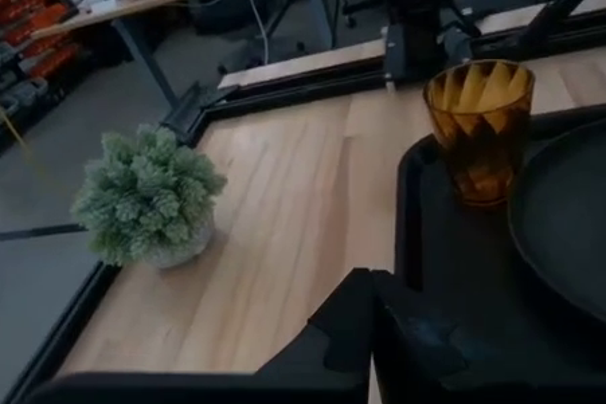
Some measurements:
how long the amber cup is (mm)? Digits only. 129
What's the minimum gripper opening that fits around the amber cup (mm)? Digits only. 75
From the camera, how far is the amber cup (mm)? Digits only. 390
